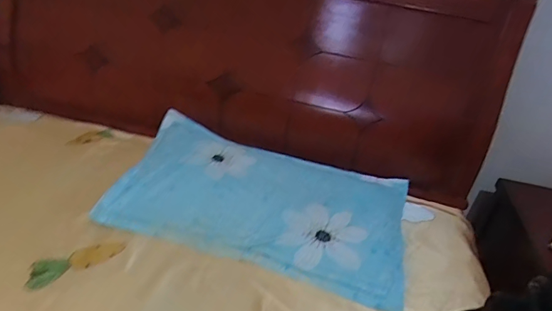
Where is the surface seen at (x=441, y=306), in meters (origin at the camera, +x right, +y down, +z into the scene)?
(0.355, 0.323, 0.854)

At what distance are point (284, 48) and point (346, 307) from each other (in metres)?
0.83

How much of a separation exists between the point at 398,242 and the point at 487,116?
0.59m

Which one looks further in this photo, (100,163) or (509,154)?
(509,154)

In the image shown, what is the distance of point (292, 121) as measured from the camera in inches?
48.37

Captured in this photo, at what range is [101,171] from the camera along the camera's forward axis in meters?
1.07

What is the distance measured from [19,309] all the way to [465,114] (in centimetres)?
126.9

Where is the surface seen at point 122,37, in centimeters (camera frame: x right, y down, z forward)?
(-44.3, -34.1, 117.2)

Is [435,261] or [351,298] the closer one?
[351,298]

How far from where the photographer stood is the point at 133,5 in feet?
3.67

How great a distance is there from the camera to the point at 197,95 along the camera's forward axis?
49.05 inches

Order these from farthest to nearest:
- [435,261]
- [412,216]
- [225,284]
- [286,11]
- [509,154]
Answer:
1. [509,154]
2. [286,11]
3. [412,216]
4. [435,261]
5. [225,284]

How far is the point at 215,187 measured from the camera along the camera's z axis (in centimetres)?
99.6

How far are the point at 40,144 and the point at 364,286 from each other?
0.94 metres

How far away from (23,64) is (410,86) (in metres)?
1.20

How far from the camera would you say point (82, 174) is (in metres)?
1.05

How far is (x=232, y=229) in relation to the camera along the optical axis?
92.5 cm

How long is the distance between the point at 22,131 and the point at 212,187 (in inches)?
24.20

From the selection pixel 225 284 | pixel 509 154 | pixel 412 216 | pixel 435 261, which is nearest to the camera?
pixel 225 284

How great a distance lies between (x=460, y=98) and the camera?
1.24 meters

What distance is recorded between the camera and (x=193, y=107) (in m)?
1.27

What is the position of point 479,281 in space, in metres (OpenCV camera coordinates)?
(0.462, 0.286, 0.909)

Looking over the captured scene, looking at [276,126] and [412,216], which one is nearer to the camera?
[412,216]
